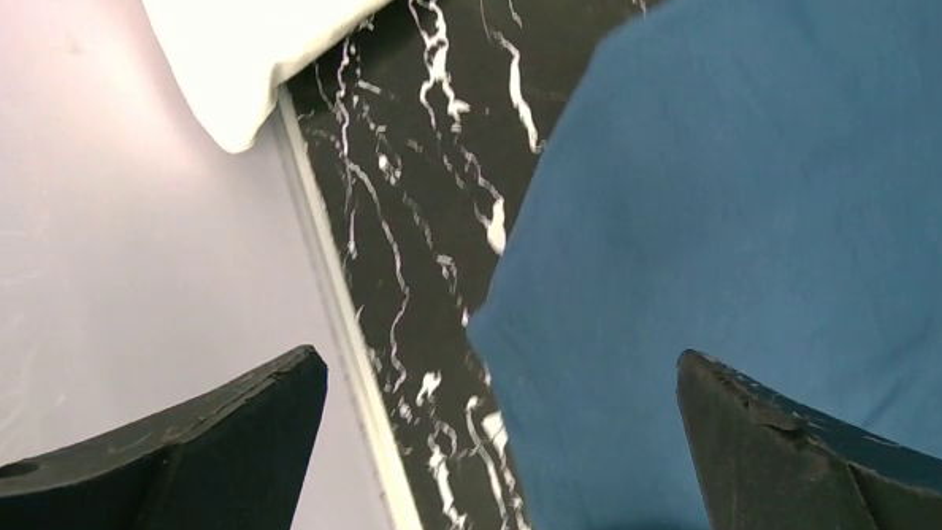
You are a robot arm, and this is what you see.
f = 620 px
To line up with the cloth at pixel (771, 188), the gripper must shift right.
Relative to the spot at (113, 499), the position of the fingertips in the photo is higher.
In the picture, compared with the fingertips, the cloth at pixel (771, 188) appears higher.
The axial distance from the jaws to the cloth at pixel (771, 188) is 12.2cm.
